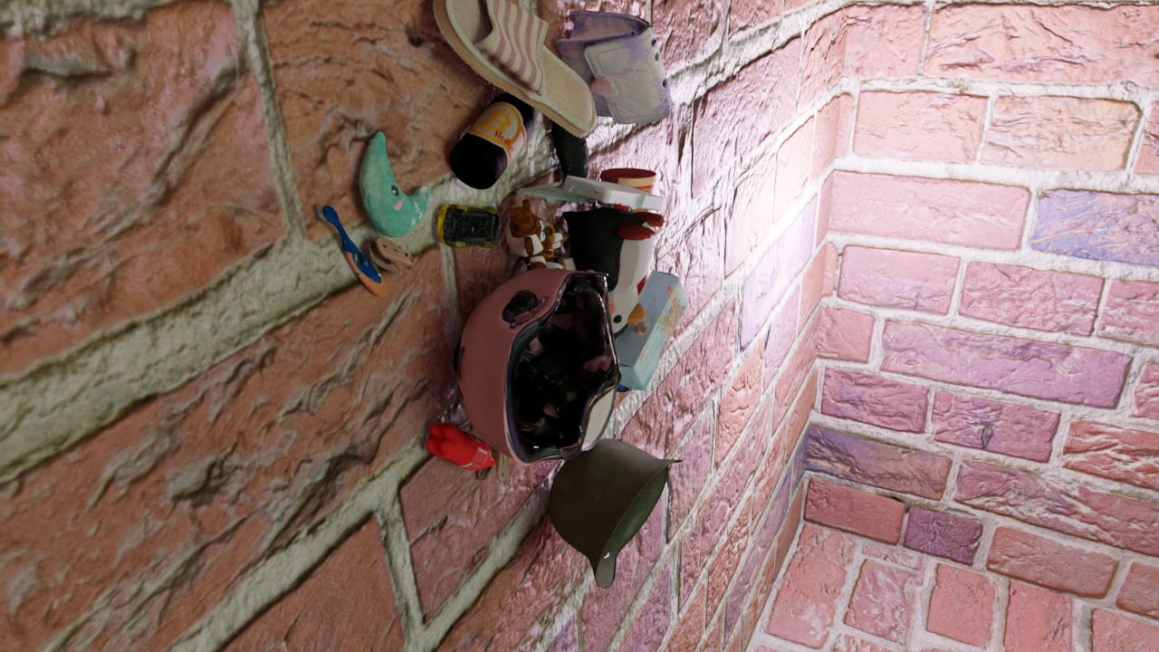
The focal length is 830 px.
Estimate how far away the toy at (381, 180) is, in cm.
82.5
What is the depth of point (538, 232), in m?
1.021
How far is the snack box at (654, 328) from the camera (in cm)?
126.5
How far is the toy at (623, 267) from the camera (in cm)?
118.8
